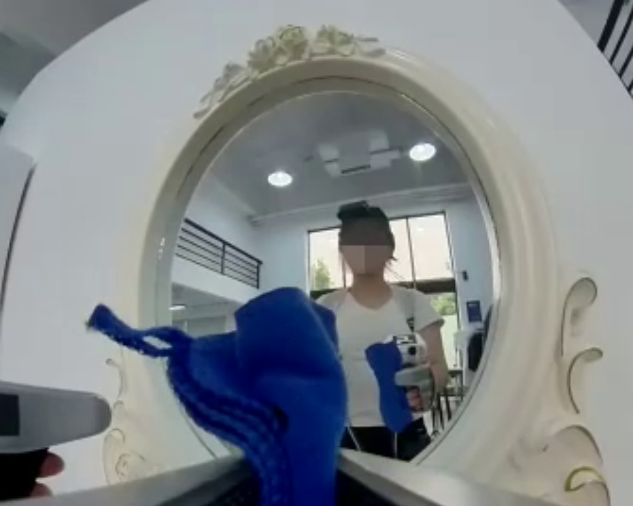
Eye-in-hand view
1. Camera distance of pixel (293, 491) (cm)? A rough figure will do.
7 cm
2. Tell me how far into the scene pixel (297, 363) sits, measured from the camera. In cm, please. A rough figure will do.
9 cm
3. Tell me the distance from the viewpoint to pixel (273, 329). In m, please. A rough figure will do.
0.09 m
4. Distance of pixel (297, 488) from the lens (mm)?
66 mm
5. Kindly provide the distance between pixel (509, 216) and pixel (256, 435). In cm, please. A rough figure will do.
27 cm
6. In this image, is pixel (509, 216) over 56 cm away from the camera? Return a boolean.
false
